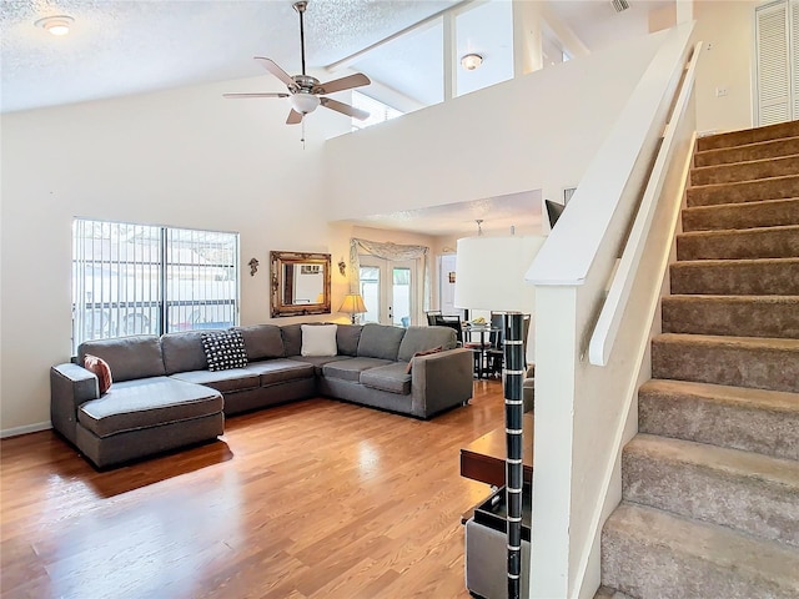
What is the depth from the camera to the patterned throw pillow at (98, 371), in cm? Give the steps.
Edge pixels: (85, 354), (107, 392)
Actual size across the view ~ 37.8 cm
Size in pixels = sqrt((107 - 85)**2 + (392 - 354)**2) = 44 px
Focal length ~ 430 px
Depth = focal length * actual size / size in pixels = 430 * 37.8 / 44 = 369.4 cm
